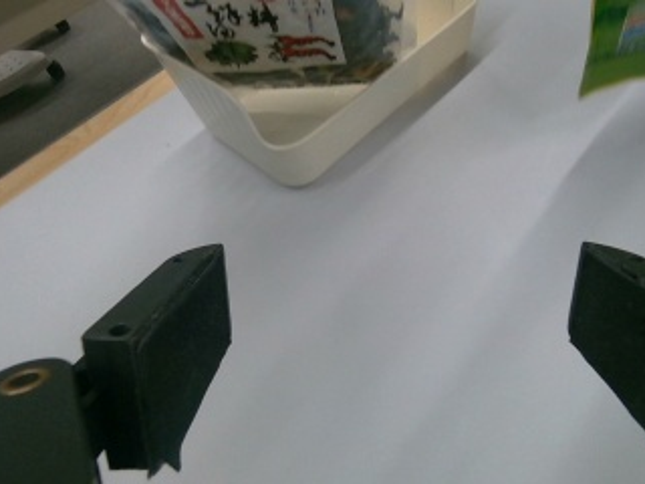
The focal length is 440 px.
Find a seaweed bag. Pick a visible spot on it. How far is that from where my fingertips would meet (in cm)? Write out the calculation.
Where the fingertips would meet: pixel (390, 271), depth ≈ 11.4 cm
Seaweed bag: pixel (265, 43), depth ≈ 26.0 cm
Forward = object depth - fingertip depth = 26.0 - 11.4 = 14.6 cm
Right of the fingertips ≈ -6.2 cm
Down from the fingertips ≈ -12.6 cm
Total distance = √(forward² + right² + down²) = √(14.6² + (-6.2)² + (-12.6)²) = 20.3 cm
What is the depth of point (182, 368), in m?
0.077
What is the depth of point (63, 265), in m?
0.315
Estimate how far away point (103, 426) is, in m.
0.067
